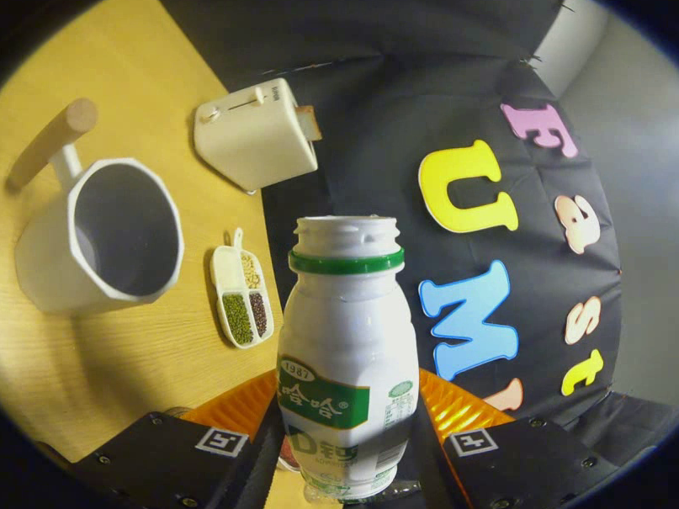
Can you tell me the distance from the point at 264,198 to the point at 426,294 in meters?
0.585

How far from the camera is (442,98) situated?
878 mm

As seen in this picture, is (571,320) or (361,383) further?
(571,320)

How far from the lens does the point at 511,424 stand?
0.064m

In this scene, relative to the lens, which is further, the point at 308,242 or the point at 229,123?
the point at 229,123

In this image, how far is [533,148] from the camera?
2.762ft

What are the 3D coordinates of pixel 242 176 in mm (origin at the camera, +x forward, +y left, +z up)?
(511, 195, 180)

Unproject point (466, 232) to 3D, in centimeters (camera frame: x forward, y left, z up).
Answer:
(79.1, -39.3, 8.0)

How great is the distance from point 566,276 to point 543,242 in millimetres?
182

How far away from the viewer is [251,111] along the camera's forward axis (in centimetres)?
38.3

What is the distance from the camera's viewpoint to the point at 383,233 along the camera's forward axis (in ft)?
0.284

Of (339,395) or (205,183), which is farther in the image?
(205,183)

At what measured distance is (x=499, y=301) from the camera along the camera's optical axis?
2.467ft

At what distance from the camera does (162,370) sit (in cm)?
22.1

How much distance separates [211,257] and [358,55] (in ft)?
3.823

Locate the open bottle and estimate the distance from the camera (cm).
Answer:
[347,342], 8.3 cm

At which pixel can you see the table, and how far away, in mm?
(143,368), 196 mm

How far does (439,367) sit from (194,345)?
69.7 centimetres

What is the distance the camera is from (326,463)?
0.091 meters
